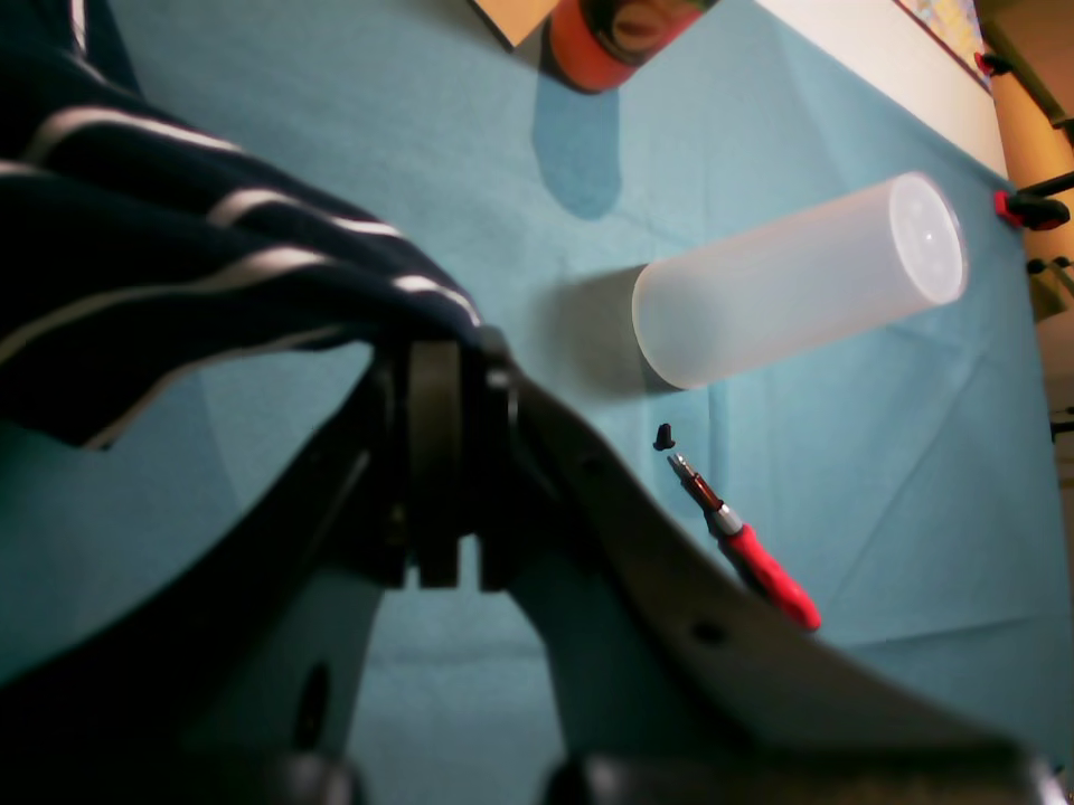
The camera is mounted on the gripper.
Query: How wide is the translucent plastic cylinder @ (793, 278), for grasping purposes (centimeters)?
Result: approx. 6 cm
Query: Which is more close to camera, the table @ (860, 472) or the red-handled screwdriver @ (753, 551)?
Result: the red-handled screwdriver
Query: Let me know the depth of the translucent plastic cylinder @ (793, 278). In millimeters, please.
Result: approx. 285 mm
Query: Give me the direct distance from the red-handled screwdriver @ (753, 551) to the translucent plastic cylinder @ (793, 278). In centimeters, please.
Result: approx. 17 cm
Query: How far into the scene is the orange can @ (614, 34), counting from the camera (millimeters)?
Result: approx. 327 mm
